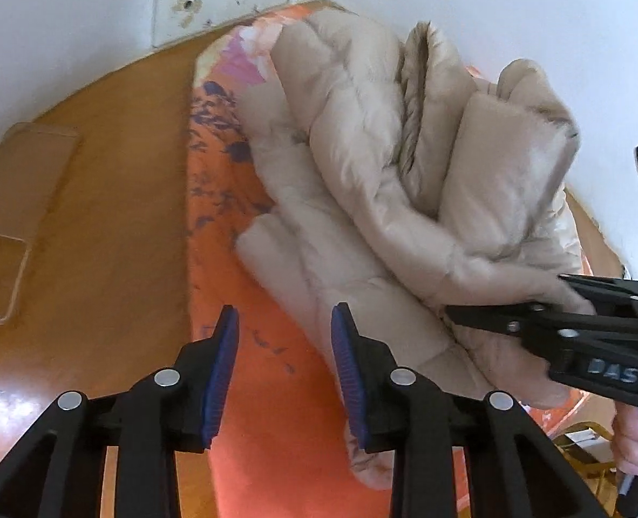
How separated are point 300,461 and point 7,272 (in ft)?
0.646

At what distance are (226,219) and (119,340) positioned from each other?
9.8 centimetres

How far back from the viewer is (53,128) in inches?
6.86

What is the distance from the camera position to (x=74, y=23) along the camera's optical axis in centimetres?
14.3

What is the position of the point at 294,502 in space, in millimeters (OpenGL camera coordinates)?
(-9, -127, -140)

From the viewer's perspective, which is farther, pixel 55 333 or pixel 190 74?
pixel 190 74

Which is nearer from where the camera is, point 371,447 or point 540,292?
point 371,447

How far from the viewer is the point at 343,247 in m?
0.174

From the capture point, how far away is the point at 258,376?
166mm

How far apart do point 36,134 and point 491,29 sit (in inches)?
23.98

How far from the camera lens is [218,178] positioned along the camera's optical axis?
212 mm

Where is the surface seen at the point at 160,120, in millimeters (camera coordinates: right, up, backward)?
(-120, 106, -219)

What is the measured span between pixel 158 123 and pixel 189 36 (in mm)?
127

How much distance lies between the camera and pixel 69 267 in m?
0.153

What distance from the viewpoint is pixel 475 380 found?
15.3 centimetres

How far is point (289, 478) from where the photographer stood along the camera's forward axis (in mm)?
145

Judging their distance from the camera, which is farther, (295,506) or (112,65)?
(112,65)
